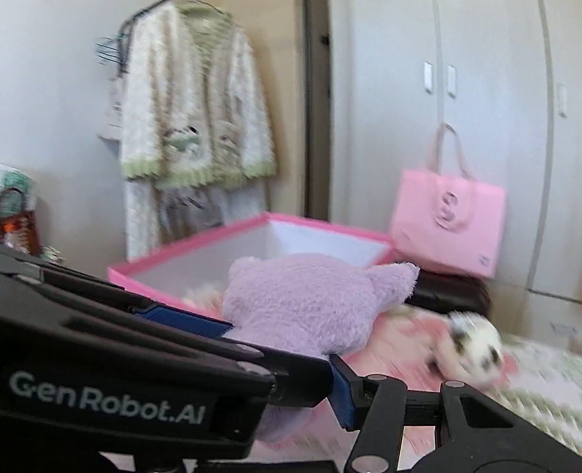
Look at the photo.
Measured from the camera, the spot at [491, 371] is 11.4 inches away.
Of the pair the spot at [291, 270] and the spot at [532, 157], the one farther out is the spot at [532, 157].
The depth of the spot at [410, 29] is 36.4 inches.
